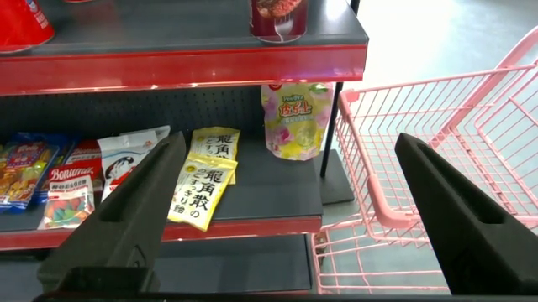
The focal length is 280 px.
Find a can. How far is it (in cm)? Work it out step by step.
Pixel: (279, 16)
Edge pixels: (250, 21), (306, 21)
Size in pixels = 306 - 250 = 56 px
True size ≈ 5.9 cm
Distance from the camera = focal length · true size / size in pixels = 280 · 5.9 / 56 = 29.5 cm
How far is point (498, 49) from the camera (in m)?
2.290
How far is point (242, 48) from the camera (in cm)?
30.0
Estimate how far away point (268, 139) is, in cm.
72.9
